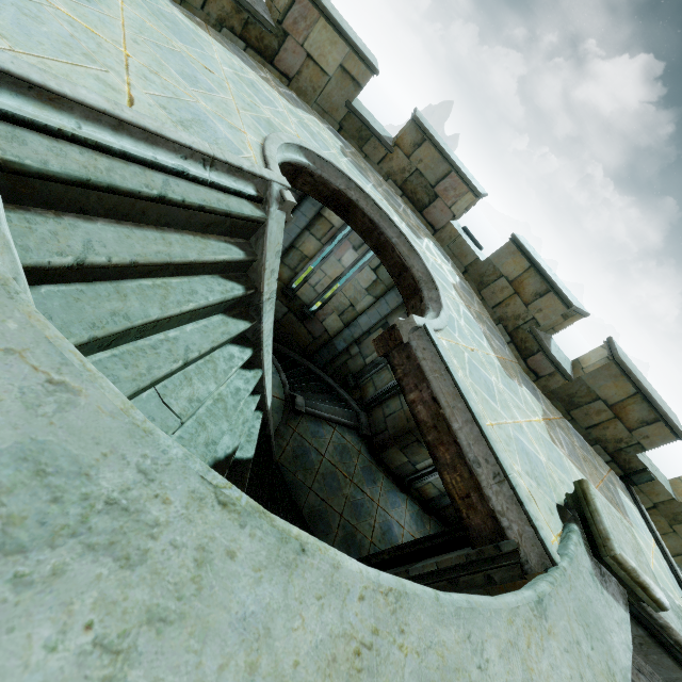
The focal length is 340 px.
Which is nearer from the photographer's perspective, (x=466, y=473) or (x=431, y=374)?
(x=466, y=473)

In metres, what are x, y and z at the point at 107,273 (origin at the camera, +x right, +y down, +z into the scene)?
(-1.64, -0.47, 2.39)

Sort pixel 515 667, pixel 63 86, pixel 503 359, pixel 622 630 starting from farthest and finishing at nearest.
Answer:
pixel 503 359 > pixel 622 630 > pixel 63 86 > pixel 515 667

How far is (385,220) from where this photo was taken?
6457 mm

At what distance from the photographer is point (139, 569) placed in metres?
1.01

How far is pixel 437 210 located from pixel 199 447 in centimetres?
787

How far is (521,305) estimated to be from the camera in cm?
745

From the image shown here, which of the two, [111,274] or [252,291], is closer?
[111,274]

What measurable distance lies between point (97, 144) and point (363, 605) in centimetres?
310

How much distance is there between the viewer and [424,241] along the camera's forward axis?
25.1ft

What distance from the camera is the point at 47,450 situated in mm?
1022

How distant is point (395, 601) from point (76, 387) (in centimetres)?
160

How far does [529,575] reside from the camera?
291 centimetres

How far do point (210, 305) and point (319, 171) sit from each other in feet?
11.9

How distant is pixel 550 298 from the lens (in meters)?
7.04

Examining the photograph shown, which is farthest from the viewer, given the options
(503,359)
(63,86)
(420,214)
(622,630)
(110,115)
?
(420,214)

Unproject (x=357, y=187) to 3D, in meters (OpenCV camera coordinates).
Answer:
(0.30, -2.79, 6.17)

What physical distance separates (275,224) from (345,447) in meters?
6.58

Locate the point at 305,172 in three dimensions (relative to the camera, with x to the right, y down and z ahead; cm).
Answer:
(-58, -276, 557)

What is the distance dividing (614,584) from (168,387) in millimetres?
4763

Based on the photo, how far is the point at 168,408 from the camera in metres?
2.84

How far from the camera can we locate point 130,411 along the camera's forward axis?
4.09 ft
